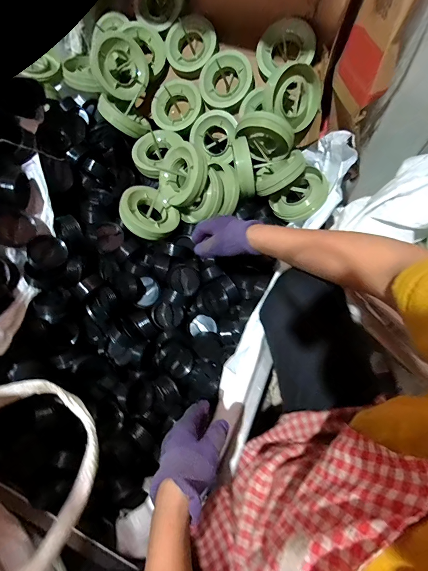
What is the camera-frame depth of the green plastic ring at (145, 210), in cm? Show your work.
Opposite edges: (124, 191), (168, 234)
Physical size across the view ≈ 14.1 cm
Size in pixels = √((168 - 124)² + (234 - 191)²) = 62 px
Focal length ≈ 290 px
Distance from the camera = focal length × physical size / size in pixels = 290 × 14.1 / 62 = 66.0 cm
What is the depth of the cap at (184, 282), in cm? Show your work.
Opposite edges: (184, 264), (184, 296)
Physical size across the view ≈ 6.8 cm
Size in pixels = 296 - 264 = 32 px
Distance from the camera = focal length × physical size / size in pixels = 290 × 6.8 / 32 = 61.6 cm
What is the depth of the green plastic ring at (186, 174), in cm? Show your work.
Opposite edges: (184, 142), (184, 207)
Physical size across the view ≈ 14.8 cm
Size in pixels = 207 - 142 = 65 px
Distance from the camera = focal length × physical size / size in pixels = 290 × 14.8 / 65 = 66.0 cm
